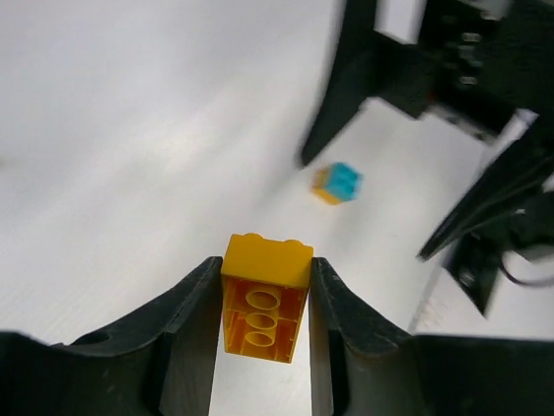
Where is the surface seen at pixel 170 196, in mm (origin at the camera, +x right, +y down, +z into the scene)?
(-96, -10, 346)

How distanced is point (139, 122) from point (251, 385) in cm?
26.3

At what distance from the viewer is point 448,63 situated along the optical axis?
0.742 feet

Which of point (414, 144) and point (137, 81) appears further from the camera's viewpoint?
point (414, 144)

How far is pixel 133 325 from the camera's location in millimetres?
82

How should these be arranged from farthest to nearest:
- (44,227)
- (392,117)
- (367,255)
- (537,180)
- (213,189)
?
(392,117) → (367,255) → (213,189) → (44,227) → (537,180)

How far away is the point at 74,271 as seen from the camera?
0.969ft

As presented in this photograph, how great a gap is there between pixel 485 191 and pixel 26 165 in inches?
12.24

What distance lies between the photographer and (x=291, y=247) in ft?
0.451

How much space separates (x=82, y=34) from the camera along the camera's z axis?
0.328 metres

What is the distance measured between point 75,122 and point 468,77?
0.289 meters

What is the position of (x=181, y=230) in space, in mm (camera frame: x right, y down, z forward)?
(-86, 20, 347)

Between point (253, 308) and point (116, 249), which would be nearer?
point (253, 308)

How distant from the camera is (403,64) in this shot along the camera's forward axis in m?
0.239

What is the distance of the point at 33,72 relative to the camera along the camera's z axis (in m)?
0.303

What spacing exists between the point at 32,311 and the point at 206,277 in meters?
0.229

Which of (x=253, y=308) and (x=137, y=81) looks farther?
(x=137, y=81)

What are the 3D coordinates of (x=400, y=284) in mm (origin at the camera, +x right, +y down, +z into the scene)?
(157, 97, 486)

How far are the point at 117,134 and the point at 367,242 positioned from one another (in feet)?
0.983

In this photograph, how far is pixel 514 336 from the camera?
0.606m

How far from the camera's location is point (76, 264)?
0.297 m

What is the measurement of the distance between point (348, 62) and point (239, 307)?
6.12 inches

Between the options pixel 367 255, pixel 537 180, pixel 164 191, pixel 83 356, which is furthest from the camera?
pixel 367 255
